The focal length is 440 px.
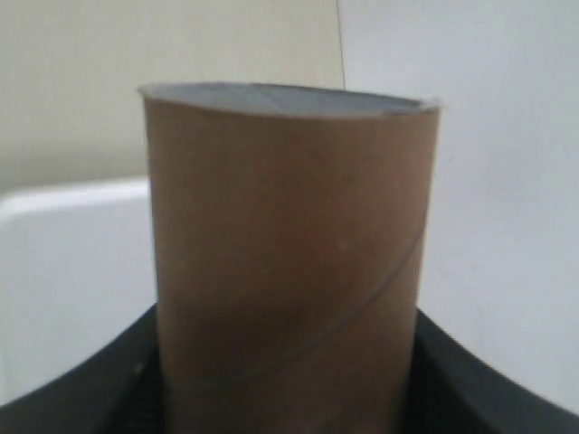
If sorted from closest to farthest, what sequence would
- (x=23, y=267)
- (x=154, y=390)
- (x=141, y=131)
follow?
(x=154, y=390) → (x=23, y=267) → (x=141, y=131)

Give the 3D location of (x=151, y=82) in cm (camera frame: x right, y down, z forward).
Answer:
(-12.0, -10.2, 39.4)

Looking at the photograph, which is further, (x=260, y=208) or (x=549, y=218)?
(x=549, y=218)

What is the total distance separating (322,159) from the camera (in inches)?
2.34

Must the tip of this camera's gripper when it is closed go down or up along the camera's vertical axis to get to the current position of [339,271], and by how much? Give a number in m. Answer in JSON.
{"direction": "up", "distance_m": 0.021}

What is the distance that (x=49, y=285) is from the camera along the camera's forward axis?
1.095 ft

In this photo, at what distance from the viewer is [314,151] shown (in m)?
0.059

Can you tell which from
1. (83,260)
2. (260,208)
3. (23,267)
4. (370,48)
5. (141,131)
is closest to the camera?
(260,208)

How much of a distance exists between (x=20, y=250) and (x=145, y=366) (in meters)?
0.299

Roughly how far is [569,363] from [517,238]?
0.106 metres

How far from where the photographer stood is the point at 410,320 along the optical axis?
0.097 m

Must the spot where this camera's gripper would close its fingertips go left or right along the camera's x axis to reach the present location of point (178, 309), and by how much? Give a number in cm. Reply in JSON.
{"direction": "left", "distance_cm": 1.8}

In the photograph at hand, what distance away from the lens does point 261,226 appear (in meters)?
0.061

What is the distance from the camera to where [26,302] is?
1.063 ft

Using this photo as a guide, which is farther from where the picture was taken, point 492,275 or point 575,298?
point 492,275

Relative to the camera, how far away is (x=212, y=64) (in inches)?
17.09

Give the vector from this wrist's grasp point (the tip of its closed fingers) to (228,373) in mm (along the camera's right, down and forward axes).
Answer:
(-9, -5, -51)

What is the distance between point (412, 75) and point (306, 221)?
0.438 metres

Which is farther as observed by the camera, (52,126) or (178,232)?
(52,126)

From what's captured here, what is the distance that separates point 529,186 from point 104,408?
388 millimetres

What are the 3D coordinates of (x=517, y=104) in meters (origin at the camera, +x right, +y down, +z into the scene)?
(0.193, -0.079, 0.378)

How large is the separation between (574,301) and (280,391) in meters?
0.369

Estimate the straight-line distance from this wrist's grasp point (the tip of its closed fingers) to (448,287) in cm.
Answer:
36.7

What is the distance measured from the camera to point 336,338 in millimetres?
68

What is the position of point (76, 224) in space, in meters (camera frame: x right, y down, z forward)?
(-0.164, 0.020, 0.348)

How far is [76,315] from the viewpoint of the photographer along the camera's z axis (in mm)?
343
